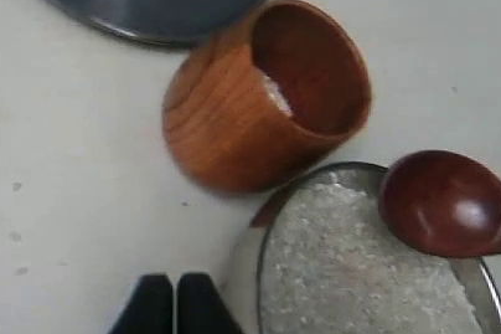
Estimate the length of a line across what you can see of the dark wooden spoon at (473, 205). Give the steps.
Real size: about 3.8 cm
Edges: (473, 160), (473, 256)
Size in the image = 256 - 160 = 96 px
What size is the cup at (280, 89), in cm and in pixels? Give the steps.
Real size: about 9.3 cm
Edges: (174, 155), (354, 44)
Size in the image = sqrt((354 - 174)^2 + (155 - 44)^2) = 211 px
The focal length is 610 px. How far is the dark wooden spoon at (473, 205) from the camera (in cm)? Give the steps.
Depth = focal length * real size / size in the image = 610 * 3.8 / 96 = 24.1 cm
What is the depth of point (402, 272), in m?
0.272
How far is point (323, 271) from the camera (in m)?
0.259
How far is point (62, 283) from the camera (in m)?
0.246
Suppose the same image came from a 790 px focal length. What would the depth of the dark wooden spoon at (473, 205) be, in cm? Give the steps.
Depth = focal length * real size / size in the image = 790 * 3.8 / 96 = 31.3 cm
